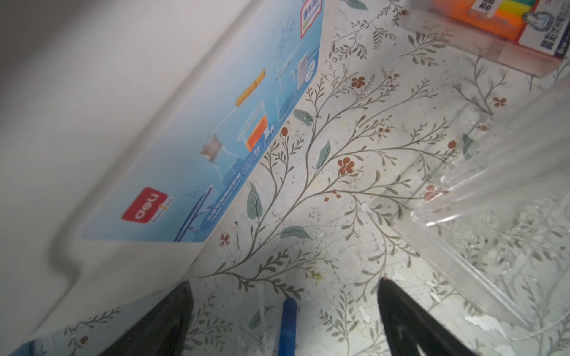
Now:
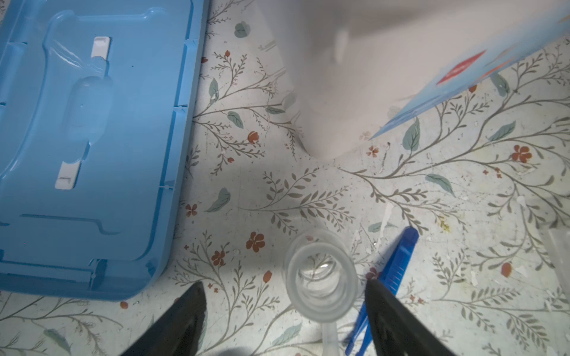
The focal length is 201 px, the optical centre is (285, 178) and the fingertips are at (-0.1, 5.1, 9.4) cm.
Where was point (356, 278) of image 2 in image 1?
out of view
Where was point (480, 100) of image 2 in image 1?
[295, 139]
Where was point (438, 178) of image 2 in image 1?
[291, 230]
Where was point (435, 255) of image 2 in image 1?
[321, 313]
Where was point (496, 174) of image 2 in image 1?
[335, 196]
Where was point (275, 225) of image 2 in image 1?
out of view
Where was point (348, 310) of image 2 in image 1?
out of view
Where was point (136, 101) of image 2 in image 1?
out of view
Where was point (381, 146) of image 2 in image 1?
[230, 229]
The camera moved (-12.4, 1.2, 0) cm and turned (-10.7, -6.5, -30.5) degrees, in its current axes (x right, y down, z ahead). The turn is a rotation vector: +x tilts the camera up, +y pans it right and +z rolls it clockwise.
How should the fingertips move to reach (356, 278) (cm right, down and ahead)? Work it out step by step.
In image 1: out of view, so can't triangulate
Depth by eye ≈ 9.7 cm
Right of the camera ≈ 3.4 cm
Down from the camera ≈ 4.5 cm
From the fingertips = (right, down, depth) − fingertips = (3.4, 4.5, 9.7) − (-0.1, 5.1, 9.4) = (3.5, -0.6, 0.3) cm
Between the fingers? maybe
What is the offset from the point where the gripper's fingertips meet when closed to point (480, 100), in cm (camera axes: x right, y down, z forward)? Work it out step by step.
In image 1: (295, 139)
Lens distortion: small
Corrected for the turn = (295, 139) rotated by (10.7, 6.5, 30.5) degrees = (348, 117)
Shift in x = 348 − 480 = -132 px
Pixels from centre = 348 − 285 = 63 px
Depth = (focal length × move right − pixels from centre × move ahead) ÷ shift = (201 × (-12.4) − 63 × 0) ÷ (-132) = (-2492.4 − 0) ÷ (-132) = -2492.4 ÷ (-132) = 18.9 cm
Right of the camera ≈ 18.5 cm
Down from the camera ≈ -6.9 cm
From the fingertips = (right, down, depth) − fingertips = (18.5, -6.9, 18.9) − (-0.1, 5.1, 9.4) = (18.6, -12.0, 9.5) cm
Between the fingers? no
